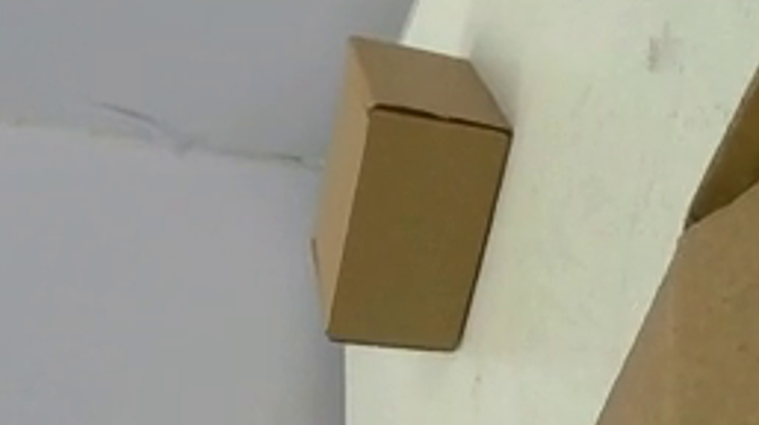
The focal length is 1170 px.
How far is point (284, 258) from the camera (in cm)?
88.7
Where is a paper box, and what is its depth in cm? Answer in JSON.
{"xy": [417, 143], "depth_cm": 46.8}
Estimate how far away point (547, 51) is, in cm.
43.7
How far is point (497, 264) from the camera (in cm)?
47.3
